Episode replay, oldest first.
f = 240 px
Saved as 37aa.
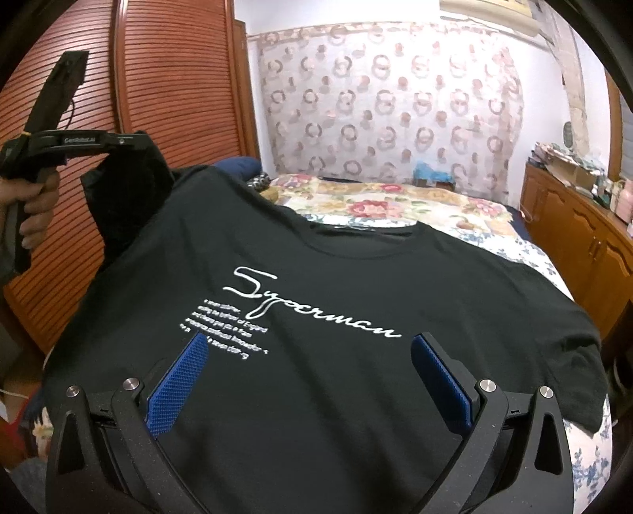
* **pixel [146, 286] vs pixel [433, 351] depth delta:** 166 mm
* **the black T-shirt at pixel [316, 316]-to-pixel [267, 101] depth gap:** 1655 mm
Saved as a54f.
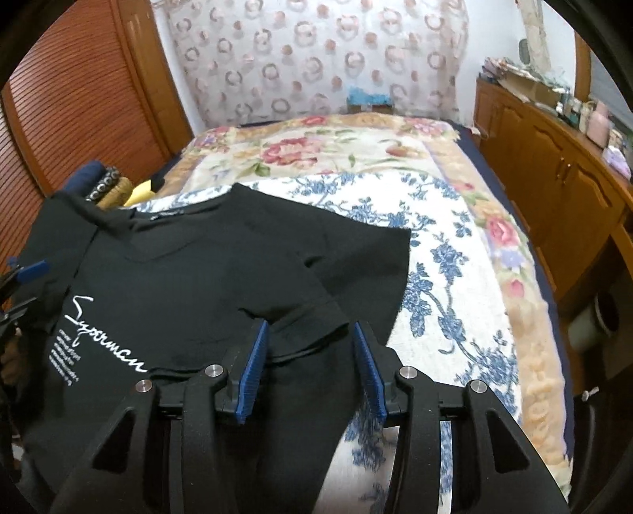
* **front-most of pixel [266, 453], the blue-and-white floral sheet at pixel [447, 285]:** pixel [266, 453]
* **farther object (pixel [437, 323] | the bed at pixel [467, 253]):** the bed at pixel [467, 253]
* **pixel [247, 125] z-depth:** 1231 mm
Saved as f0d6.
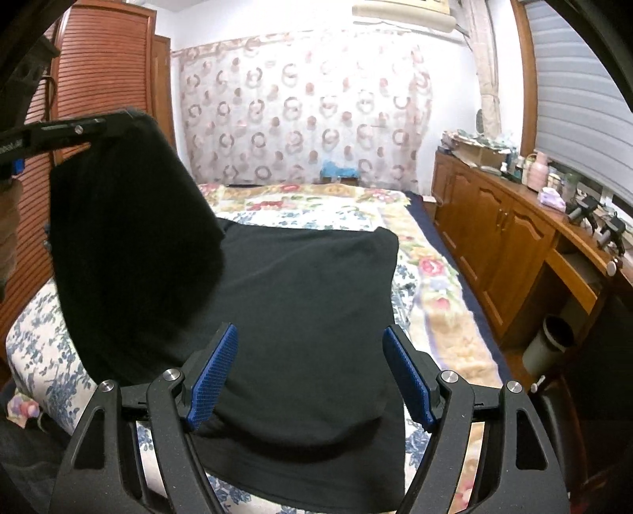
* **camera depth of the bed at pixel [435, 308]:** 595 mm
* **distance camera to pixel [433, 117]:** 1656 mm
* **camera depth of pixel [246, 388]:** 175 mm
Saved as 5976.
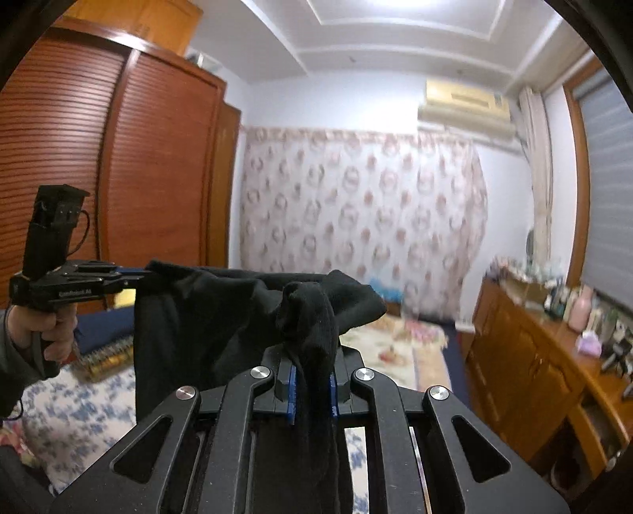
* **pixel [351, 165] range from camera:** 1960 mm
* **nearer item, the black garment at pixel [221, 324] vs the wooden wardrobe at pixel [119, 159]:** the black garment
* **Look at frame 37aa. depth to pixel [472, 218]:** 974 mm
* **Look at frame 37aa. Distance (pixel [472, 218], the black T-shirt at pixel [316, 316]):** 1111 mm
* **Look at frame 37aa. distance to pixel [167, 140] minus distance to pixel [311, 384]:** 618 mm
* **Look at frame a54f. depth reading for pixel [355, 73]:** 1379 mm
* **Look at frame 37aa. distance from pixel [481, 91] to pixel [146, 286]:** 2235 mm
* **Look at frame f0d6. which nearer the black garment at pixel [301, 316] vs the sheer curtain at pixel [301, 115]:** the black garment
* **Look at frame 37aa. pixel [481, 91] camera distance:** 1172 mm
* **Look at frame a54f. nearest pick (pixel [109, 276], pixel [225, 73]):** pixel [109, 276]
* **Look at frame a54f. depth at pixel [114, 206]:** 329 mm
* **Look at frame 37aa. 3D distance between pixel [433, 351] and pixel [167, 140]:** 1084 mm
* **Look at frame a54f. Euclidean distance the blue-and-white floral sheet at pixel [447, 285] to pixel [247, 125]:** 1425 mm
